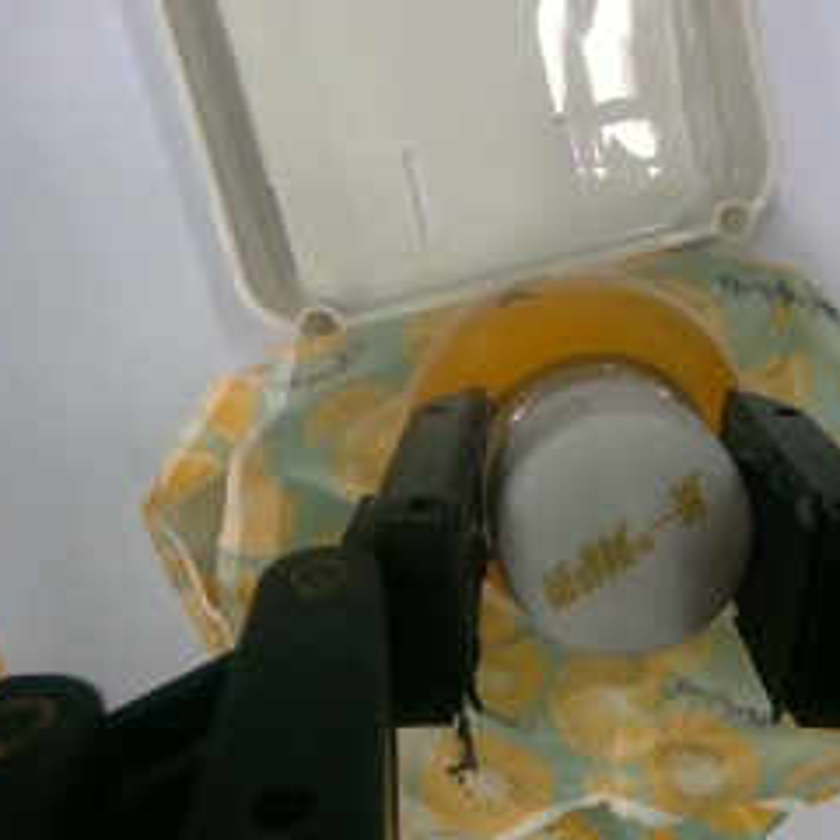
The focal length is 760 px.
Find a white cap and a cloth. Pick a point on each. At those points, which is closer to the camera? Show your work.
White cap: at (624, 505), depth ~ 8.9 cm
Cloth: at (635, 747), depth ~ 27.2 cm
Comparison: 8.9 < 27.2
Closer: white cap
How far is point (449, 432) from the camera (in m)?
0.098
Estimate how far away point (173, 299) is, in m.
0.296
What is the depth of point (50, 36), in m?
0.275
